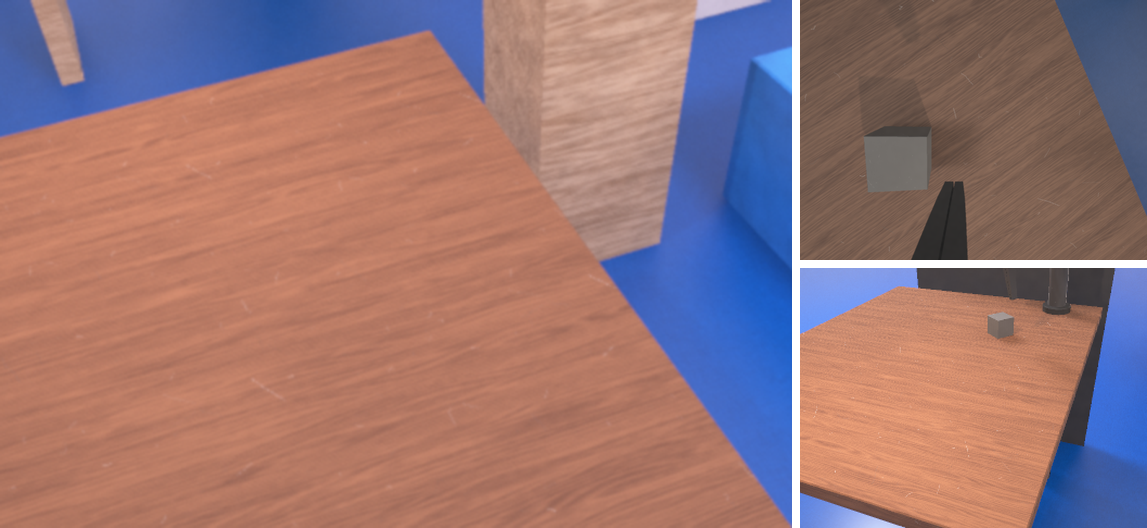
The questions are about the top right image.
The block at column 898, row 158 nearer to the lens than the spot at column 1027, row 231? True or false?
True

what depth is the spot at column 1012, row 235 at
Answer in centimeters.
Estimated at 24.8 cm.

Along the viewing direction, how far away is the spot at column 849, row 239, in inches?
8.1 in or so.

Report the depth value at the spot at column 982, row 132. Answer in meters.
Looks like 0.210 m.

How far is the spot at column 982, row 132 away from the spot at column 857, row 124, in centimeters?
That's roughly 14.3 cm.

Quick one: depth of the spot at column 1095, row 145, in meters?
Close to 0.244 m.

